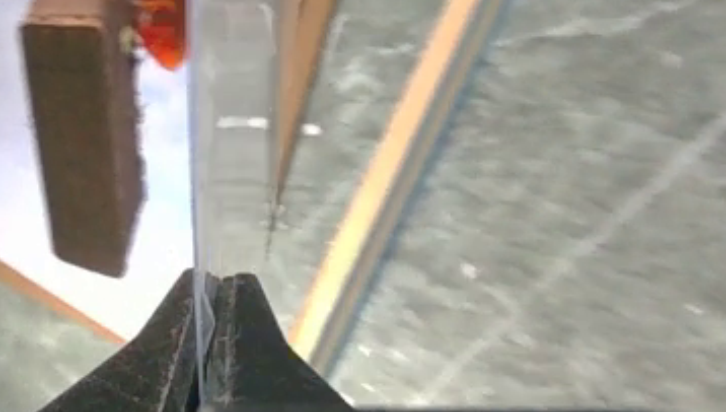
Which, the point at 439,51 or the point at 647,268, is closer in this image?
the point at 647,268

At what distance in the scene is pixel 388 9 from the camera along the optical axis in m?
0.457

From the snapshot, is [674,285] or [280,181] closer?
[674,285]

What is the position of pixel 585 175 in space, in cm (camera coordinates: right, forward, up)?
(10.0, 41.7, 1.4)

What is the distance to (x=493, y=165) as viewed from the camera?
17.05 inches

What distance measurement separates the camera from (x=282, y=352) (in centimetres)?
10.2

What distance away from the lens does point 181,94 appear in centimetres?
50.3

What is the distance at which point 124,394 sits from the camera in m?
0.088

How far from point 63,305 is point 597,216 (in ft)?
1.057

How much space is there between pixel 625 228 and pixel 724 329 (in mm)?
58

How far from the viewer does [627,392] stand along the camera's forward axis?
40.7 centimetres

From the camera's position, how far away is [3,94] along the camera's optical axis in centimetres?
56.0

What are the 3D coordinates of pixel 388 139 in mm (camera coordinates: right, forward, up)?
(11, 447, 34)

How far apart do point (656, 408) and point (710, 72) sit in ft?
0.484

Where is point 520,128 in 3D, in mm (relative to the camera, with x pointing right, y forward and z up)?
(73, 428, 37)

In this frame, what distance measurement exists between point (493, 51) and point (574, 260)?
0.349 feet

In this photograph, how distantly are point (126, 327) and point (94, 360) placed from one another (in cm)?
3.5

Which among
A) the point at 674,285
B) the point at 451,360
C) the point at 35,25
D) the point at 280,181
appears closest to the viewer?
the point at 674,285

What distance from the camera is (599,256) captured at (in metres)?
0.413

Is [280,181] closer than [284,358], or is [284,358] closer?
[284,358]

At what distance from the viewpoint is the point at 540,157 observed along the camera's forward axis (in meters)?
0.425

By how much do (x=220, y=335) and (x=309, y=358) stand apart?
14.45 inches

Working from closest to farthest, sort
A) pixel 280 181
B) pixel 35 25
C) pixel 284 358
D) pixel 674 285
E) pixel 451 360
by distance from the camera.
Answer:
pixel 284 358 < pixel 674 285 < pixel 451 360 < pixel 280 181 < pixel 35 25
